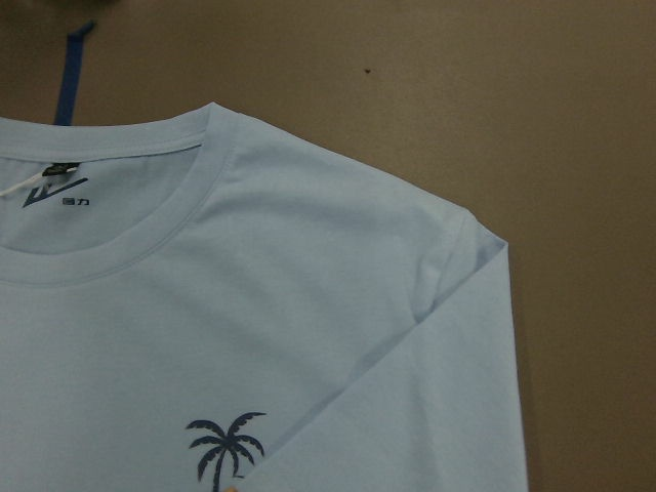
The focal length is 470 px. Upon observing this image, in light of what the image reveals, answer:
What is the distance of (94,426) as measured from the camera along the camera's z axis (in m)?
0.24

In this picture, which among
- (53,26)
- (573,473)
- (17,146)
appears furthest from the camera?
(53,26)

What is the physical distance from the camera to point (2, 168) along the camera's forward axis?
0.28 meters

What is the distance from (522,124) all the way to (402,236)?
0.11m

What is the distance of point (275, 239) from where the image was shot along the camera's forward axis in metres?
0.28

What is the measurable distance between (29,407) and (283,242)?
0.16 metres

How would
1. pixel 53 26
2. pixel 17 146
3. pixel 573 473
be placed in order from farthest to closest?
1. pixel 53 26
2. pixel 17 146
3. pixel 573 473

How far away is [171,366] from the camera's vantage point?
252mm

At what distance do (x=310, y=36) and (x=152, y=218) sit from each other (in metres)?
0.16

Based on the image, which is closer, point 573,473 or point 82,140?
point 573,473

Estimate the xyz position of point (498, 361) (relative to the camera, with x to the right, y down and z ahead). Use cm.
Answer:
(9.4, 6.5, 26.2)

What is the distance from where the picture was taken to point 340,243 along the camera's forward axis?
10.88 inches

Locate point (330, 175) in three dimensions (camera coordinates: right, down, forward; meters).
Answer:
(0.001, -0.042, 0.288)

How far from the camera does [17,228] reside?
0.27 meters

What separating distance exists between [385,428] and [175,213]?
0.17m

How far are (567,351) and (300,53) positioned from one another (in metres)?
0.24

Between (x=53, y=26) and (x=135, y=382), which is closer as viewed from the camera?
(x=135, y=382)

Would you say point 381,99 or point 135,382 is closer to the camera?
point 135,382

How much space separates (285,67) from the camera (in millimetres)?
307

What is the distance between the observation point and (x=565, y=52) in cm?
32.2

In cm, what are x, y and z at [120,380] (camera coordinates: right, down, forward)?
(-11.0, 7.2, 24.9)

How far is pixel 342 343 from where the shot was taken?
260 mm

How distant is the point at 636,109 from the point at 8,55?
408mm
